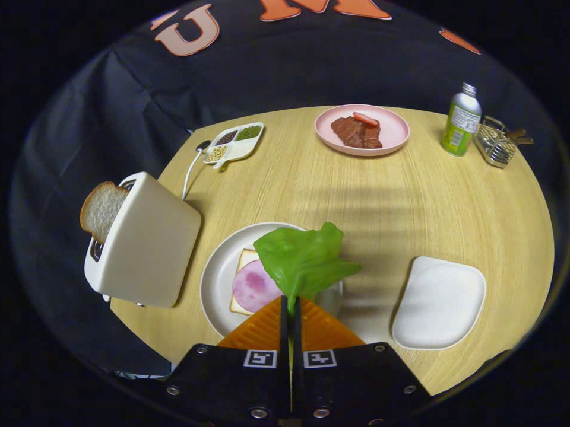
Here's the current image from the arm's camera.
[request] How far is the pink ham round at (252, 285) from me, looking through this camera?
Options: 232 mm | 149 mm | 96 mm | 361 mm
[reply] 232 mm
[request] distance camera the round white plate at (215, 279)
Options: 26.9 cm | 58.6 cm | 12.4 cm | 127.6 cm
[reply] 26.9 cm
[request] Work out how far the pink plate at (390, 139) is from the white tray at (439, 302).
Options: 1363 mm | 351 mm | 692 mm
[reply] 351 mm
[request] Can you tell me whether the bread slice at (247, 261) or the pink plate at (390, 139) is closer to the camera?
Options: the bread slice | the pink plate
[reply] the bread slice
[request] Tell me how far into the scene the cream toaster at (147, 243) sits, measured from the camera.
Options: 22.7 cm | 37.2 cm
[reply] 22.7 cm
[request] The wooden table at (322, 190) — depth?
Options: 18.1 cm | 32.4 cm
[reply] 32.4 cm
